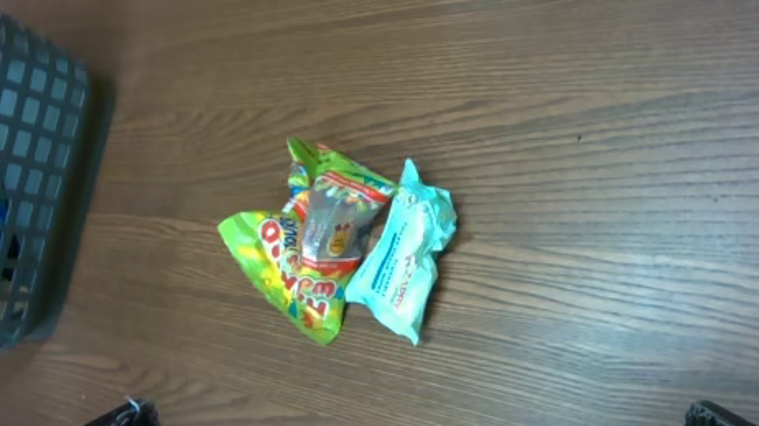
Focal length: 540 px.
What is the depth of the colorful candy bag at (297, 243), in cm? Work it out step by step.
Actual size ≈ 14.3 cm
Edges: (267, 299), (345, 157)
Apparent size = sqrt((345 - 267)^2 + (299 - 157)^2) = 162 px
Depth = focal length * actual size / apparent size = 540 * 14.3 / 162 = 47.7 cm
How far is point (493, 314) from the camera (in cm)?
41.7
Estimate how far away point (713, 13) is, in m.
0.39
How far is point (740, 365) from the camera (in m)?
0.34
